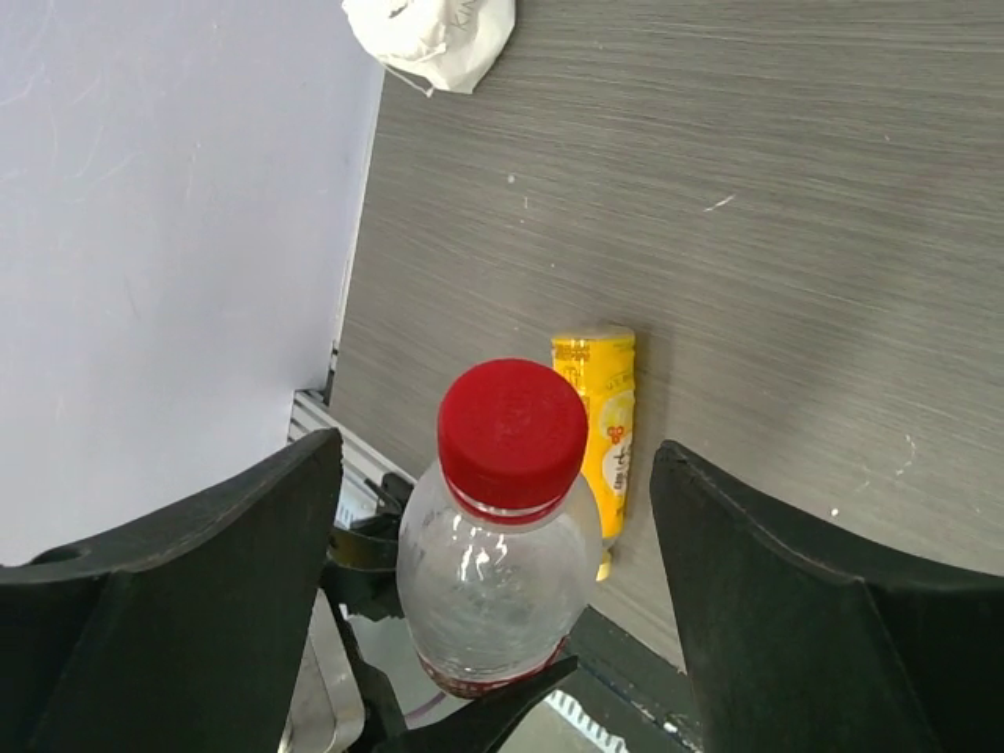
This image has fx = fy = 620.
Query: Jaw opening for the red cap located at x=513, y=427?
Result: My estimate is 3 centimetres.
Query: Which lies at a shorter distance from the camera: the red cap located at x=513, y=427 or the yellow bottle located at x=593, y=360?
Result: the red cap
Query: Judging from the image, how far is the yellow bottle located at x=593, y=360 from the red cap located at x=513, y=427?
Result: Approximately 36 centimetres.
